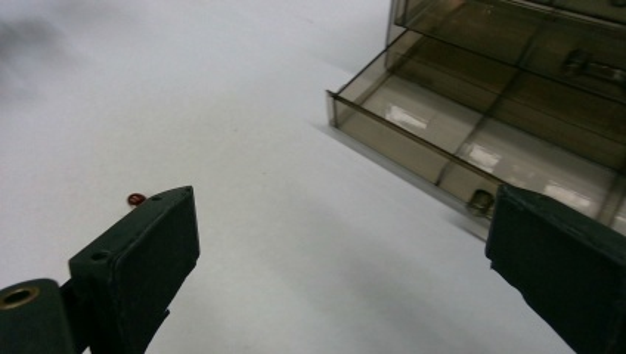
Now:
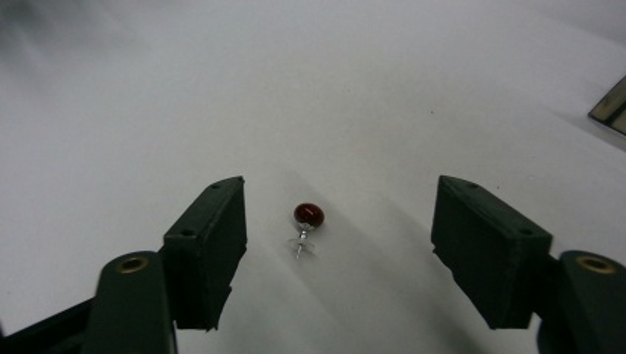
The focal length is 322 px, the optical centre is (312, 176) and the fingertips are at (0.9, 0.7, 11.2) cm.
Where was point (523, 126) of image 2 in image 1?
[289, 133]
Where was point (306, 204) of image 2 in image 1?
[135, 193]
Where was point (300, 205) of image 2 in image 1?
[131, 195]
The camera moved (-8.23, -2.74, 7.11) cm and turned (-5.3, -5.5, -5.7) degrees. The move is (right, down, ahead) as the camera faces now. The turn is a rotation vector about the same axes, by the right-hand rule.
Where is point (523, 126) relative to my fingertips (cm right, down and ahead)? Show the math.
In image 1: (289, 133)
Lens distortion: small
Corrected for the turn = (289, 133) rotated by (5.3, 5.5, 5.7) degrees = (326, 102)
Disparity in x = 326 - 523 = -197 px
Pixels from centre = 326 - 312 = 14 px
Depth = (focal length * move right - pixels from centre * move ahead) / disparity = (322 * (-8.23) - 14 * 7.11) / (-197) = (-2650.06 - 99.54) / (-197) = -2749.6 / (-197) = 14.0 cm
Right of the camera = (x - centre x) * depth / focal length = (523 - 312) * 14.0 / 322 = 9.2 cm
Down from the camera = (y - centre y) * depth / focal length = (126 - 176) * 14.0 / 322 = -2.2 cm
From the fingertips = (right, down, depth) - fingertips = (9.2, -2.2, 14.0) - (0.9, 0.7, 11.2) = (8.3, -2.9, 2.8) cm
Between the fingers? no
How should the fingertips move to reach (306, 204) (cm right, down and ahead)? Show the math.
In image 1: (135, 193)
Lens distortion: small
Corrected for the turn = (135, 193) rotated by (5.3, 5.5, 5.7) degrees = (174, 148)
Disparity in x = 174 - 306 = -132 px
Pixels from centre = 174 - 312 = -138 px
Depth = (focal length * move right - pixels from centre * move ahead) / disparity = (322 * (-8.23) - (-138) * 7.11) / (-132) = (-2650.06 - (-981.18)) / (-132) = -1668.88 / (-132) = 12.6 cm
Right of the camera = (x - centre x) * depth / focal length = (306 - 312) * 12.6 / 322 = -0.2 cm
Down from the camera = (y - centre y) * depth / focal length = (204 - 176) * 12.6 / 322 = 1.1 cm
From the fingertips = (right, down, depth) - fingertips = (-0.2, 1.1, 12.6) - (0.9, 0.7, 11.2) = (-1.1, 0.4, 1.4) cm
Between the fingers? maybe
